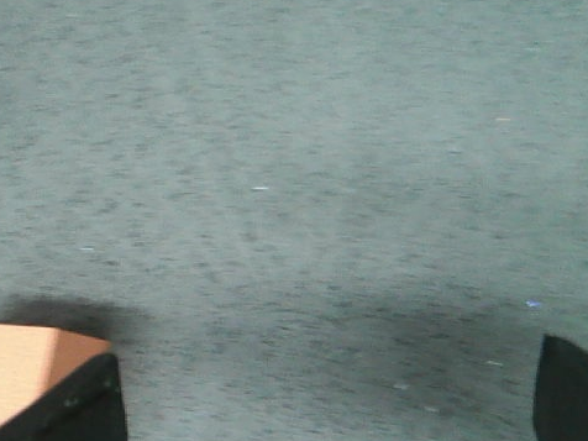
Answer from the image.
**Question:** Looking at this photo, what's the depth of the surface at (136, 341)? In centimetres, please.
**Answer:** 29.5 cm

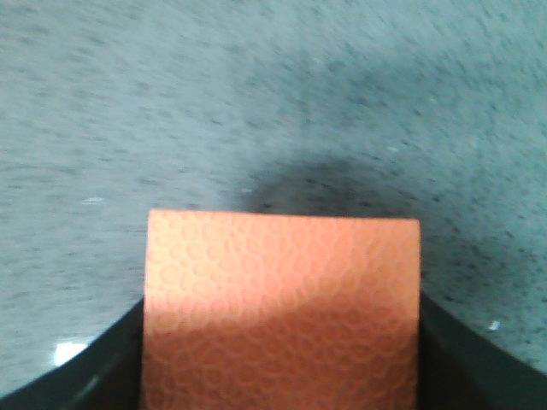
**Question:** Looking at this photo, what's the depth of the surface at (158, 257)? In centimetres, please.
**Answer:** 8.5 cm

